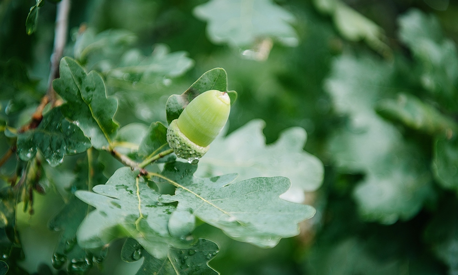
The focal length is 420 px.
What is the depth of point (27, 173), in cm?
16.8
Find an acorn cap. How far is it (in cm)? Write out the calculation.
Pixel: (183, 143)
Opposite edges: (167, 129), (199, 157)
Apparent span = √((199 − 167)² + (157 − 129)²) = 43 px
True span ≈ 1.4 cm
Depth = focal length × true span ÷ apparent span = 420 × 1.4 ÷ 43 = 13.7 cm
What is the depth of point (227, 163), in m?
0.19
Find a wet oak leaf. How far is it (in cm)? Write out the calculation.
Pixel: (237, 204)
Opposite edges: (158, 175), (310, 217)
Apparent span = √((310 − 158)² + (217 − 175)²) = 158 px
True span ≈ 5.0 cm
Depth = focal length × true span ÷ apparent span = 420 × 5.0 ÷ 158 = 13.3 cm
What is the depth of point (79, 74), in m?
0.15
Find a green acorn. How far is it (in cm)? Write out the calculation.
Pixel: (199, 124)
Opposite edges: (176, 154), (224, 91)
Apparent span = √((224 − 176)² + (154 − 91)²) = 79 px
True span ≈ 2.5 cm
Depth = focal length × true span ÷ apparent span = 420 × 2.5 ÷ 79 = 13.3 cm
